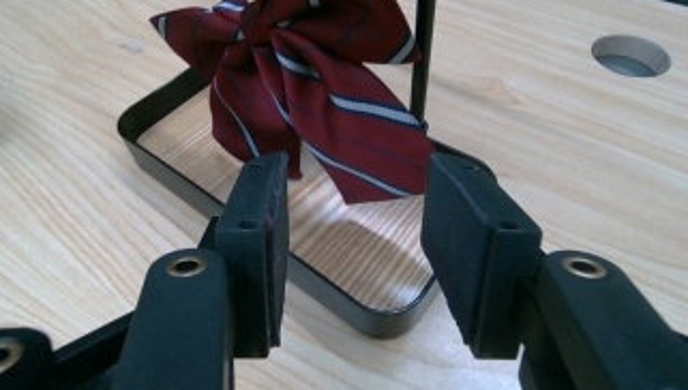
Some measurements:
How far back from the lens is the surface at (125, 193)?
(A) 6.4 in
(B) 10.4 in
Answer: B
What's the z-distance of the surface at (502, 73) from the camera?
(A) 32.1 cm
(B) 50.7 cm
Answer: A
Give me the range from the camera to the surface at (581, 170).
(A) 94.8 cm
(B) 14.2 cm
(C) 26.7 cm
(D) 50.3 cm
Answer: C
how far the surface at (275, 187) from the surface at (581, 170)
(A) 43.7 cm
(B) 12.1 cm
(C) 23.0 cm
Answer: C
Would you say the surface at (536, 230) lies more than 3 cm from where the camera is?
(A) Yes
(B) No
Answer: A
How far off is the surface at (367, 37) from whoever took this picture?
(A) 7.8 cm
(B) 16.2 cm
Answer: B
